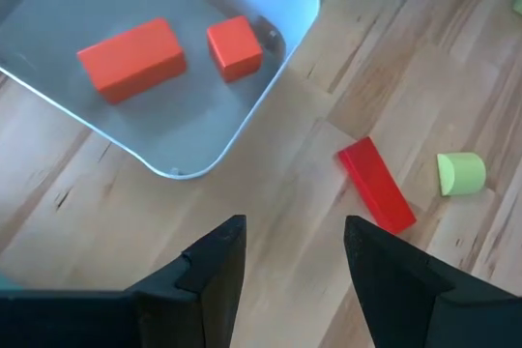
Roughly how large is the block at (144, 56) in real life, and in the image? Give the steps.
Actual size ≈ 5.9 cm
Edges: (91, 80), (177, 42)
Size in the image = √((177 − 91)² + (80 − 42)²) = 94 px
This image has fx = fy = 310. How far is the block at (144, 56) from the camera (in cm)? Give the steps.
Depth = focal length × actual size ÷ size in the image = 310 × 5.9 ÷ 94 = 19.5 cm
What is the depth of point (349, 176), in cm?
24.7
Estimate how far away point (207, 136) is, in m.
0.231
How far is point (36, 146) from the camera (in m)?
0.214
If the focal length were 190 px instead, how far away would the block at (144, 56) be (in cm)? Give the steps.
Depth = focal length × actual size ÷ size in the image = 190 × 5.9 ÷ 94 = 11.9 cm
